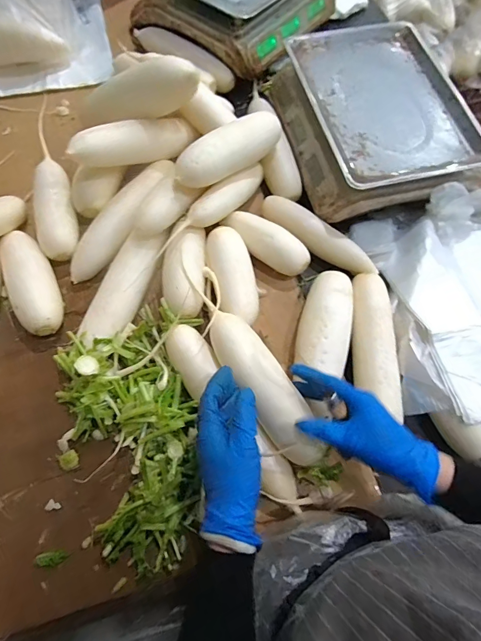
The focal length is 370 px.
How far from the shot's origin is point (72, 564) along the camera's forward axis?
449 mm

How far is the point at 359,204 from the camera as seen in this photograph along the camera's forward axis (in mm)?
588

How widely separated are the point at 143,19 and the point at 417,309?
780mm

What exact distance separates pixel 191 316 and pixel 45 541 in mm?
334

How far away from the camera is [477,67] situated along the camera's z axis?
1.106 metres

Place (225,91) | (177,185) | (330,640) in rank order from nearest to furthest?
1. (330,640)
2. (177,185)
3. (225,91)

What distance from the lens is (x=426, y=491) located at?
37.3 cm

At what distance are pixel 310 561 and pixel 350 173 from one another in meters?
0.509

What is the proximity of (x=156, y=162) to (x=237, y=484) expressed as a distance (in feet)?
1.686

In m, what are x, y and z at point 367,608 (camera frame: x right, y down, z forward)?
(0.082, 0.187, 0.246)

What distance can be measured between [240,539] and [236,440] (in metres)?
0.083

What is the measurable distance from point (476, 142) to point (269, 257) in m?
0.371

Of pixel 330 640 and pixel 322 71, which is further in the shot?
pixel 322 71

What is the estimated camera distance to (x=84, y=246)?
56.0 centimetres

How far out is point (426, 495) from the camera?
0.374m

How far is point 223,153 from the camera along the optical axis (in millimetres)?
537

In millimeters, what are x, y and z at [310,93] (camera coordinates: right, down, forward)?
(113, -366, 610)

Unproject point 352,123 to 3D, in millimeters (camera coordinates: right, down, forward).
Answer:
(180, -316, 610)

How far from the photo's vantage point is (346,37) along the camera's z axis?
26.88 inches

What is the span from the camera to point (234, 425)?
36.7cm

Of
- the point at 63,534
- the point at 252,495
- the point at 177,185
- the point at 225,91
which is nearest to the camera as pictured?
the point at 252,495

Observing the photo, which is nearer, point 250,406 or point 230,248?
point 250,406

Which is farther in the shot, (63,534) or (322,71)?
(322,71)
